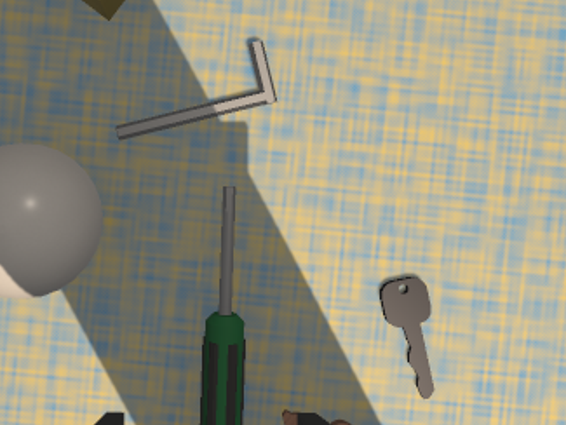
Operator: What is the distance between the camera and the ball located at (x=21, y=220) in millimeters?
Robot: 171 mm.
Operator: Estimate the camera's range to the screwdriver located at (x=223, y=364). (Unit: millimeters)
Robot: 228 mm.
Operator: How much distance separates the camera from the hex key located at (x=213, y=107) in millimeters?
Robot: 230 mm.
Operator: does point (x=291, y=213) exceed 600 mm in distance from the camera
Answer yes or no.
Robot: No.
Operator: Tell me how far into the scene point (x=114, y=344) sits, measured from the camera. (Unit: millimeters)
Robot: 235 mm.
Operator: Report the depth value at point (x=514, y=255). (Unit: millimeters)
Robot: 264 mm.
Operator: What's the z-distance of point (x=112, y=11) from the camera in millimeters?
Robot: 218 mm.
